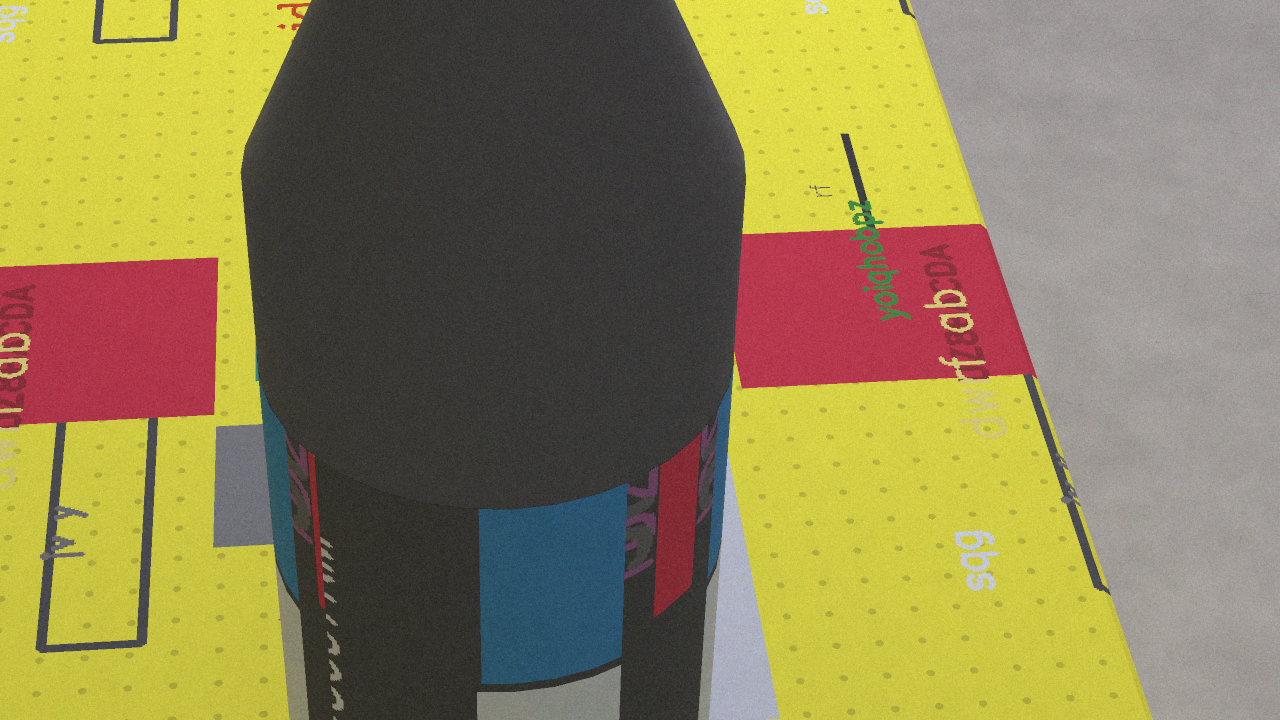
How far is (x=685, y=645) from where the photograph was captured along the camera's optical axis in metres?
0.43

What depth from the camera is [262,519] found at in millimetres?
593

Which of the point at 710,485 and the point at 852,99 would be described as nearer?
the point at 710,485

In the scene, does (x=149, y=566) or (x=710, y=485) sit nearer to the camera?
(x=710, y=485)

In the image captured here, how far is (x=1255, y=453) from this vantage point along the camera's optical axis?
1.60 m

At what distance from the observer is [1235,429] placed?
1.62 m

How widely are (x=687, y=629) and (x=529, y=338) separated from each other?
83mm

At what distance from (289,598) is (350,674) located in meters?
0.02

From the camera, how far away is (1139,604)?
150.3cm

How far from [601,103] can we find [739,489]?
0.853 ft

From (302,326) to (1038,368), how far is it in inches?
52.02

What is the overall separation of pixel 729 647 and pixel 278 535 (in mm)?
170

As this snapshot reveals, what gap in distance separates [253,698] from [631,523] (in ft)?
0.60

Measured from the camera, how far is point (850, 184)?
0.70 metres

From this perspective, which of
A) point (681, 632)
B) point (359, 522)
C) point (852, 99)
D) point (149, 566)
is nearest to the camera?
point (359, 522)

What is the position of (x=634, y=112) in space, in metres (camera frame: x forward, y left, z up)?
(0.359, 0.001, 0.035)

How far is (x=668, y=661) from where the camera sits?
42.5cm

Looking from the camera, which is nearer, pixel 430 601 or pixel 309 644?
pixel 430 601

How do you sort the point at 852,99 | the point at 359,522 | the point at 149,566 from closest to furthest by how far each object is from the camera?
the point at 359,522
the point at 149,566
the point at 852,99

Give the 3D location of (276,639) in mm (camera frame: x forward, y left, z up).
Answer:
(565, 80, -61)

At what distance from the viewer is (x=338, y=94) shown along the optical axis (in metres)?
0.36

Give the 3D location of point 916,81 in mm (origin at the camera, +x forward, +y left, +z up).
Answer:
(735, -79, 79)

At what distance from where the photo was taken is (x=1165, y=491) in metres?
1.58
